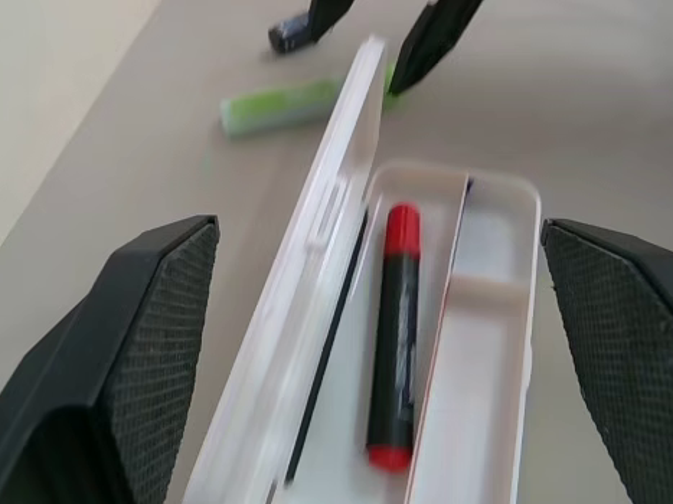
Tip to tip, the red marker measures about 12 centimetres.
In this image, the depth of the red marker is roughly 24 centimetres.
